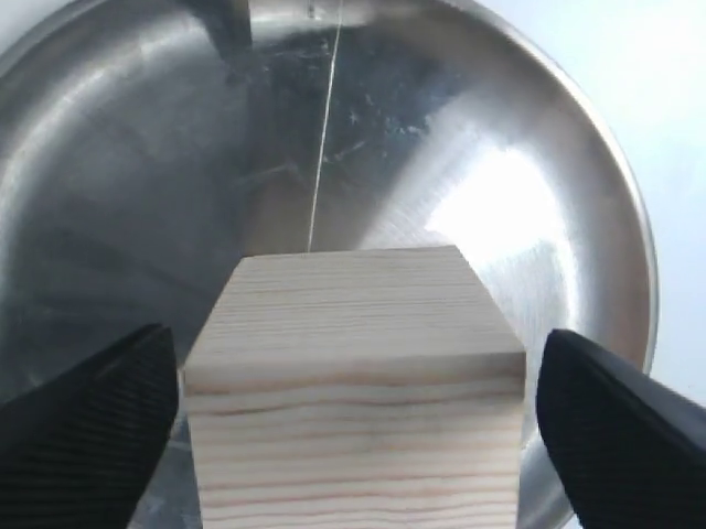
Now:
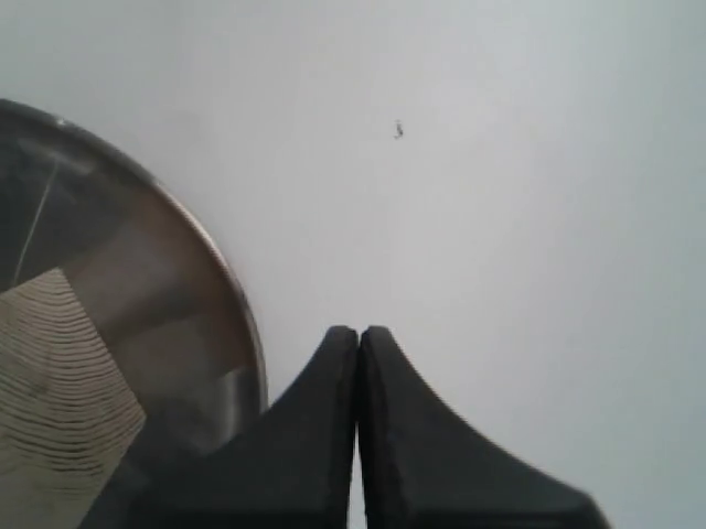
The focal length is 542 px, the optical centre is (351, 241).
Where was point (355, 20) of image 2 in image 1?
out of view
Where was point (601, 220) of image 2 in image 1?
out of view
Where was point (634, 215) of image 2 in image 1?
out of view
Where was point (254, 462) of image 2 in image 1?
on the gripper
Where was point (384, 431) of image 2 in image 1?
on the gripper
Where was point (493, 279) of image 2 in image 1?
out of view
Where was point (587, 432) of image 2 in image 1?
out of view
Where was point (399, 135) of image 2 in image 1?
out of view
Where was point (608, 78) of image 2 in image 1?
out of view
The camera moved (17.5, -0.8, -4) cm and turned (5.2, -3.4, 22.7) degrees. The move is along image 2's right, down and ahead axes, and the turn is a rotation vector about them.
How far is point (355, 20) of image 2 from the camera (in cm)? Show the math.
Match in image 1: out of view, so can't triangulate
Depth by eye ≈ 22.7 cm
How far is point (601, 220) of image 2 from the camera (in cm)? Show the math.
Match in image 1: out of view, so can't triangulate
Depth by eye ≈ 25.3 cm
